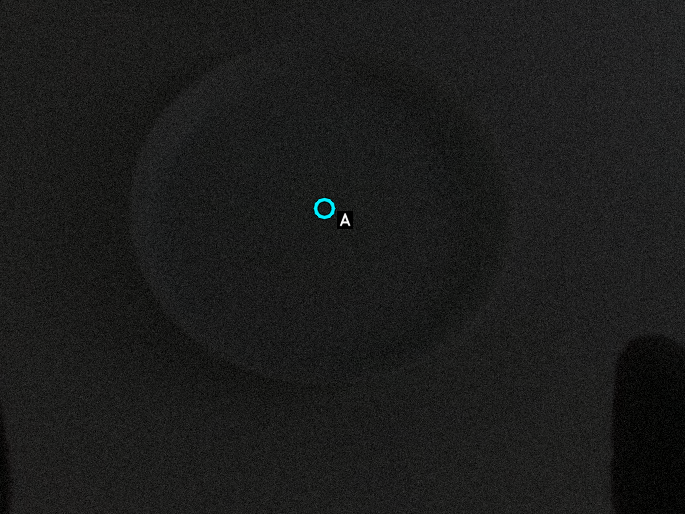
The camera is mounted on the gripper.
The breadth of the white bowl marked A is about 18.8cm.
